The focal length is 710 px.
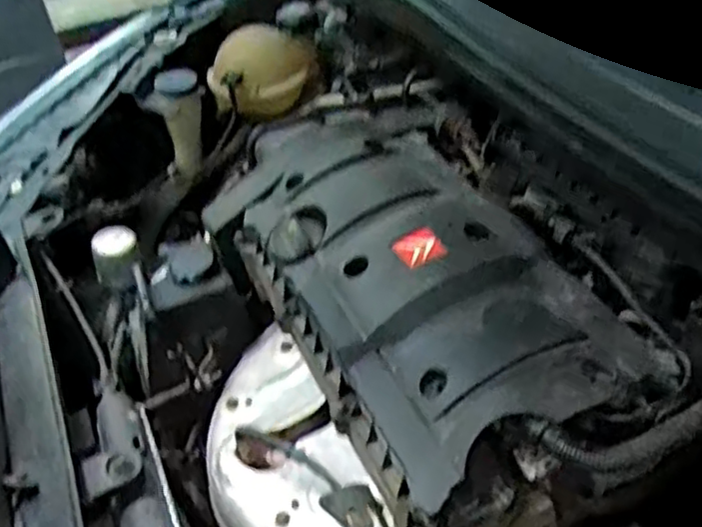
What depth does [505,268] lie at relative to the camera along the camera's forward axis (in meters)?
0.567

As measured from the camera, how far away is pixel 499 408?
19.09 inches

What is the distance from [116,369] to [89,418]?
53 mm

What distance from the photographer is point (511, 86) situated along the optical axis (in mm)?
538

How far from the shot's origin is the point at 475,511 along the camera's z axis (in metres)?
0.488

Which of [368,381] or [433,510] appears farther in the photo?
[368,381]

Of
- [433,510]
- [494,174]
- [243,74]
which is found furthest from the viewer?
[243,74]

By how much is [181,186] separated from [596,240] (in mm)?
628

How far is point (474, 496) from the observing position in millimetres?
485

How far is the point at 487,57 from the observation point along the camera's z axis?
56.3 cm

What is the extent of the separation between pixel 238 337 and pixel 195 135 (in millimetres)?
344

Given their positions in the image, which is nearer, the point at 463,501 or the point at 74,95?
the point at 463,501

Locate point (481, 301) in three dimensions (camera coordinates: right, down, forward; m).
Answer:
(0.101, 0.029, 0.544)

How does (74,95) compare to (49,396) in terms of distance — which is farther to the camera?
(74,95)

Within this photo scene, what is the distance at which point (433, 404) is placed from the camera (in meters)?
0.506

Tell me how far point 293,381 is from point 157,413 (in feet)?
0.660

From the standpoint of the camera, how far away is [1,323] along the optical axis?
703 mm

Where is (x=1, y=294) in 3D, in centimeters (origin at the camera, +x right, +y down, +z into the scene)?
(-36.3, 3.2, 73.5)

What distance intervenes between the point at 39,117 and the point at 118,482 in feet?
1.939

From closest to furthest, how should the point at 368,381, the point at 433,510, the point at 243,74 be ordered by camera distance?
the point at 433,510
the point at 368,381
the point at 243,74

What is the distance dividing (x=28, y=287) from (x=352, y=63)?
1.612 ft

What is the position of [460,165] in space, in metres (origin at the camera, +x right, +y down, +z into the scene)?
(0.115, -0.102, 0.739)

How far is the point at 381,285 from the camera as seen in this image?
22.66 inches
